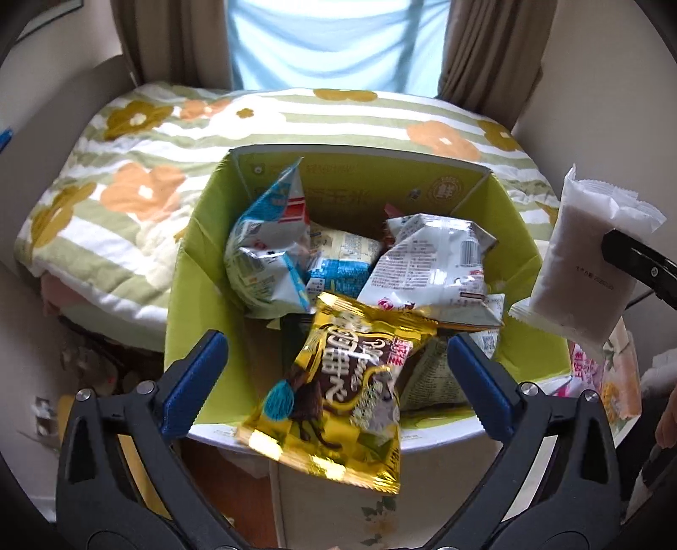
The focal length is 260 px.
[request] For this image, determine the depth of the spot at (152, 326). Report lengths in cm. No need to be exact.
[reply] around 41 cm
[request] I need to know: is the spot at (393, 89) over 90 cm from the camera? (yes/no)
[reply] yes
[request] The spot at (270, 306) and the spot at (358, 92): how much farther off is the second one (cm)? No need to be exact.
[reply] around 74 cm
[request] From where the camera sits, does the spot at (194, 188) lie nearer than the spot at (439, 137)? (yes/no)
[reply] yes
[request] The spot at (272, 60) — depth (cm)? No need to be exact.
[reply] around 103 cm
